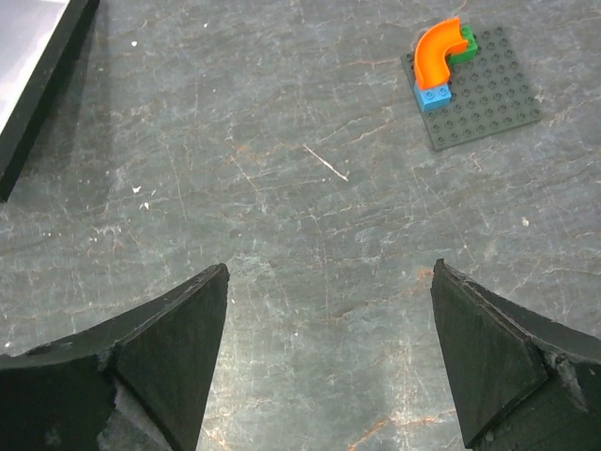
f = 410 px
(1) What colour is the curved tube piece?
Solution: The curved tube piece is orange.
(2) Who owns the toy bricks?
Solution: The photo can't tell us who owns the toy bricks.
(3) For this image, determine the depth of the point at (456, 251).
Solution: about 42.9 cm
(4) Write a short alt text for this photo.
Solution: A gripper's two dark fingers over a grey stone-look surface, with a few toy building pieces on a studded plate near the top right.
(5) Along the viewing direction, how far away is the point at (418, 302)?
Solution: about 42.4 cm
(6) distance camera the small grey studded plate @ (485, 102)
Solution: about 45.1 cm
